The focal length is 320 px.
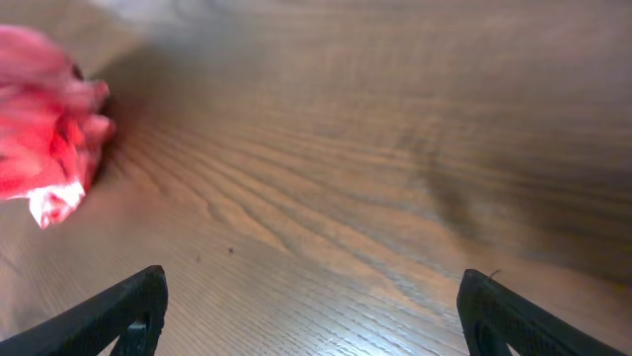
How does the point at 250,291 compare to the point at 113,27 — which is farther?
the point at 113,27

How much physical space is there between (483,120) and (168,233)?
282 millimetres

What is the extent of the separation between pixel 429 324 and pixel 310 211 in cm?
10.3

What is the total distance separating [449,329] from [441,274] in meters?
0.028

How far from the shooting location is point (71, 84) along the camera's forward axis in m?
0.387

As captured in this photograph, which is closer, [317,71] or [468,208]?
[468,208]

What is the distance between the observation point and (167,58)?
1.358ft

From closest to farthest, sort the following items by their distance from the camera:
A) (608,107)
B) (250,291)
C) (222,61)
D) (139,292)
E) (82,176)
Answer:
1. (139,292)
2. (608,107)
3. (250,291)
4. (222,61)
5. (82,176)

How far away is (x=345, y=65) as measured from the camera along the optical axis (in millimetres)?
254

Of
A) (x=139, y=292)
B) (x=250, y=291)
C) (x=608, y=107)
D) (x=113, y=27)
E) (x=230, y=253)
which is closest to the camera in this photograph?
(x=139, y=292)

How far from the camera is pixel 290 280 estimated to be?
0.222 m

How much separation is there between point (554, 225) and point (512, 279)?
3.3 cm

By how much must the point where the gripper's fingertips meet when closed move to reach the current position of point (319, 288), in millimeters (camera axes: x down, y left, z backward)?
(38, -4, -115)

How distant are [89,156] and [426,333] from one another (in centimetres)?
42.8

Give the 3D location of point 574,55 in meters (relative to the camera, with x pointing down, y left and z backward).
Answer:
(-0.065, -0.141, -0.171)

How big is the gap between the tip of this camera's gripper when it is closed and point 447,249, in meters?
0.111

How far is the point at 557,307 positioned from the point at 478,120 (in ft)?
0.339

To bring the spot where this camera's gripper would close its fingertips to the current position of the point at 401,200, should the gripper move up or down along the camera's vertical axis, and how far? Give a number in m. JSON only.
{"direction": "up", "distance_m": 0.020}

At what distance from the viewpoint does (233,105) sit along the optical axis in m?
0.313

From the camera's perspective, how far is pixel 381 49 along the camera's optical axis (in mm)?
239

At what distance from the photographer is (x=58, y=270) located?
1.317 ft

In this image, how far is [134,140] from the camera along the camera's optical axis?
39.6 centimetres

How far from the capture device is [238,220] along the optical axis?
26.5cm

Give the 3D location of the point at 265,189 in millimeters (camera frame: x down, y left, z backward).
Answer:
(10, 39, -259)

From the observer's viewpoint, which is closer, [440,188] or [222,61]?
[440,188]

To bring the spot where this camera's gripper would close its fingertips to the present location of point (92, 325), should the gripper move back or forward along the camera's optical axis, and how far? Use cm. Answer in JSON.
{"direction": "back", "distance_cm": 3.0}

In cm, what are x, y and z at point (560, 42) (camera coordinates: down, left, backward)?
(-7.5, -13.8, -17.7)
